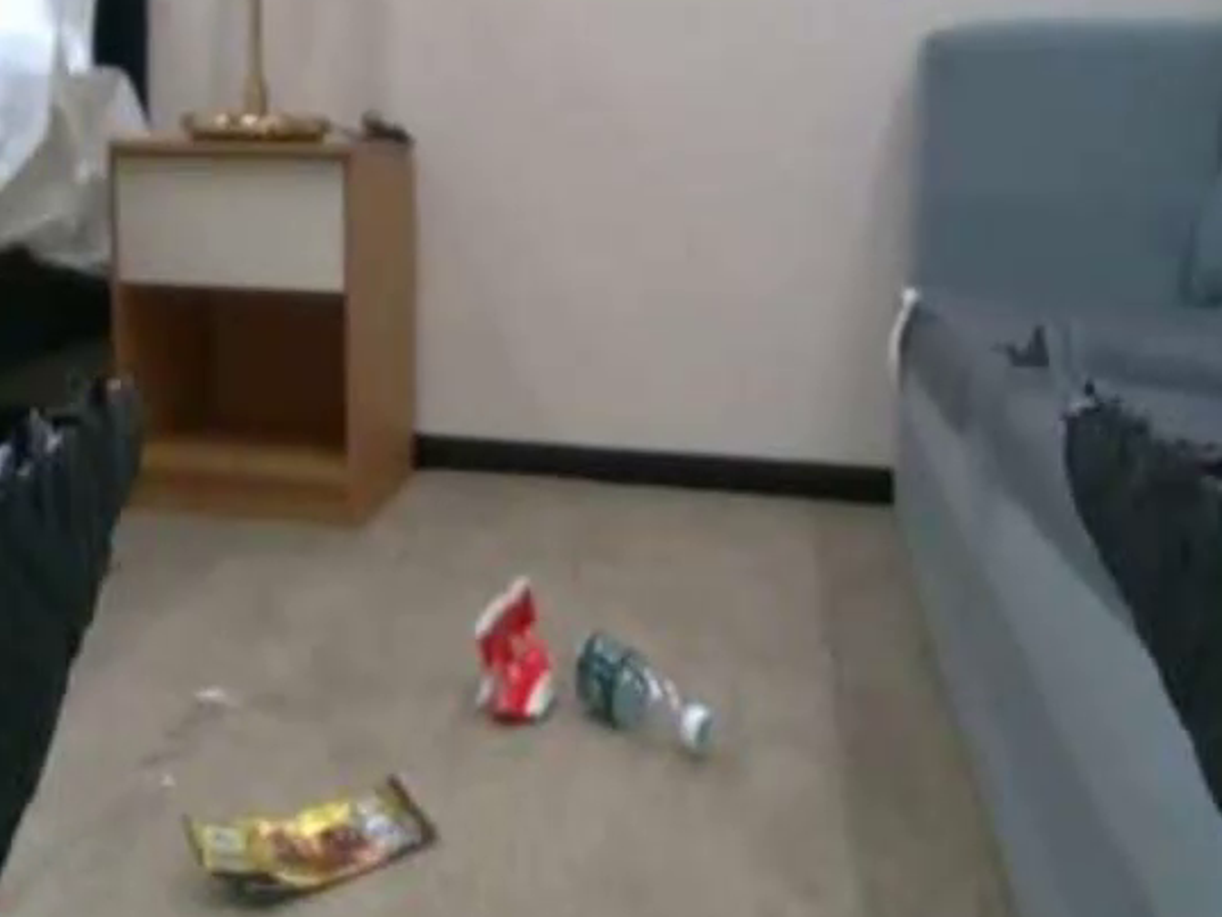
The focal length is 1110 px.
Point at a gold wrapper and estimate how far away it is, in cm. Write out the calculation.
Position in the image: (308, 840)
Edges: (200, 868), (432, 819)
Apparent size = √((432 − 200)² + (868 − 819)²) = 237 px
Actual size ≈ 20.7 cm
Depth = focal length × actual size ÷ apparent size = 1110 × 20.7 ÷ 237 = 96.9 cm
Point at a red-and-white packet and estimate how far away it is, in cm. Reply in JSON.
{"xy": [517, 656], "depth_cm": 122.6}
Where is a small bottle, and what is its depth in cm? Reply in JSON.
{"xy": [645, 690], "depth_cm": 114.6}
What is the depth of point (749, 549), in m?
1.660
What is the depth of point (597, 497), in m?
1.864
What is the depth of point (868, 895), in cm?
93.7
